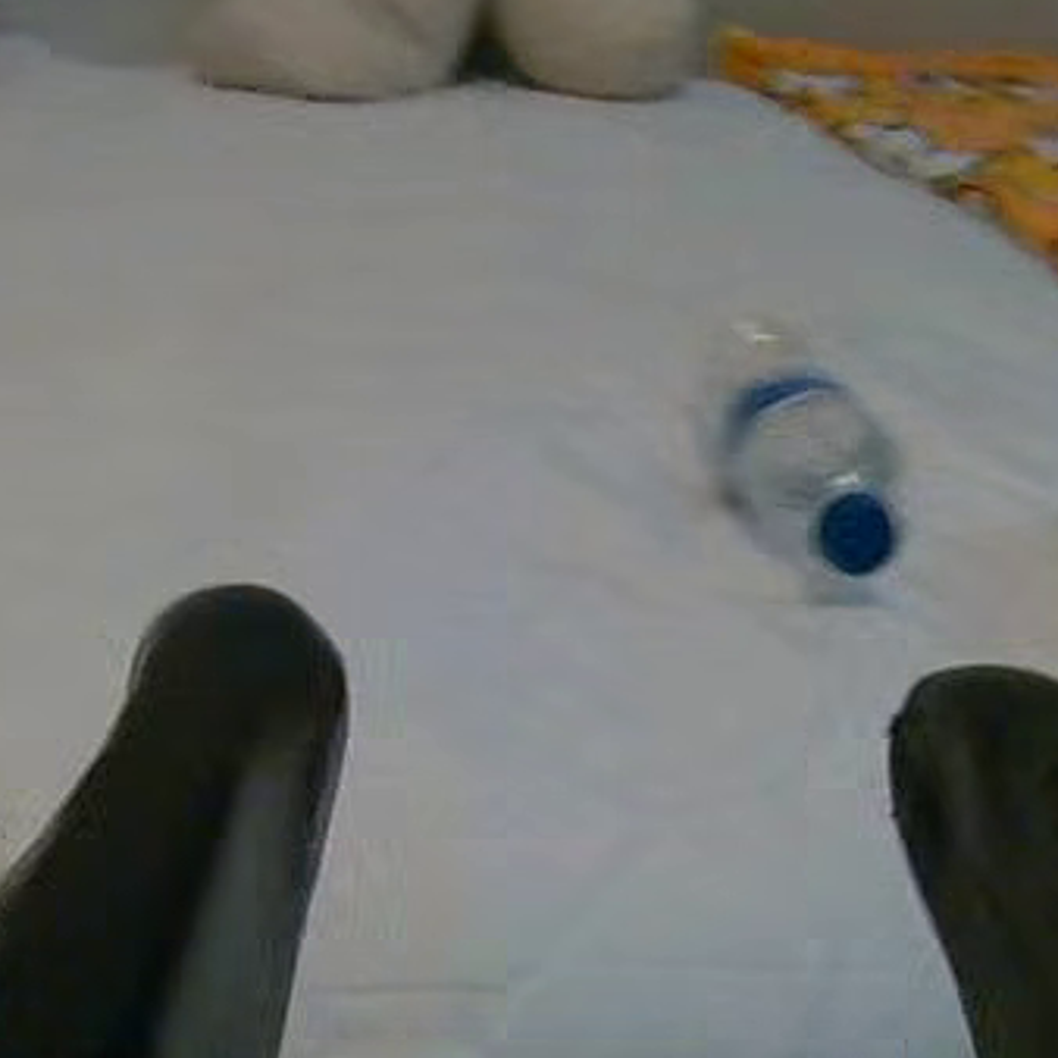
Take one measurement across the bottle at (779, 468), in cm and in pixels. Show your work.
Real size ≈ 6.5 cm
Opposite edges: (733, 506), (860, 404)
Size in pixels = √((860 - 733)² + (506 - 404)²) = 163 px
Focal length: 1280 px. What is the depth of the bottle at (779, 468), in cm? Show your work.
Depth = focal length × real size / size in pixels = 1280 × 6.5 / 163 = 51.0 cm
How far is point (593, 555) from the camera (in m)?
0.500
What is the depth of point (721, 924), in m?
0.360
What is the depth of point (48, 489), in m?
0.512
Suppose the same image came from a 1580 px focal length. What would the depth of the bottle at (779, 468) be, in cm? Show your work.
Depth = focal length × real size / size in pixels = 1580 × 6.5 / 163 = 63.0 cm
